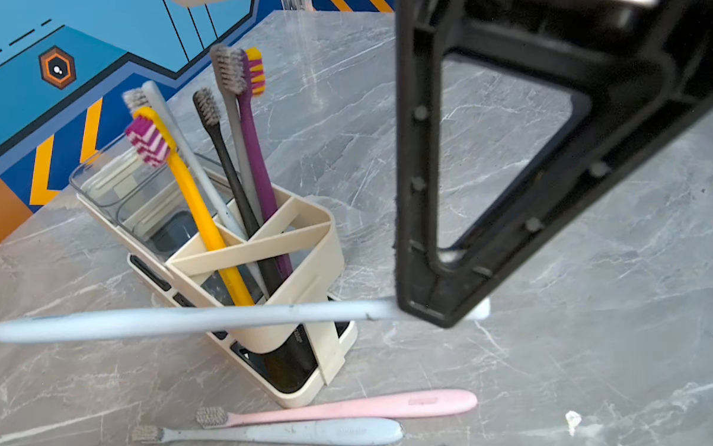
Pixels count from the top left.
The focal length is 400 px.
Next: the pink toothbrush seen at 348,407 or the toothbrush holder seen at 322,258, which is closer to the camera? toothbrush holder
Which has the larger distance to the camera, the surface at 680,240 or the surface at 324,428? surface at 680,240
How far from the camera would you say the blue toothbrush seen at 287,433 is? In centimetres, please. A rough figure will do. Just the number. 25
Estimate the camera's range to the surface at 147,175. In centimetres, please. A rough figure will do. Just the number. 30
From the camera, how far is the surface at 45,302? In centimetres, please. A rough figure will do. Just the number. 35
I'd like to know the distance between the pink toothbrush seen at 348,407 and the toothbrush holder seen at 322,258. In centimetres, please. A rough figure will do. Just the number. 11
delta depth the surface at 507,328 vs the surface at 643,156? In centimetres, please. A rough figure will do. Just the number. 21
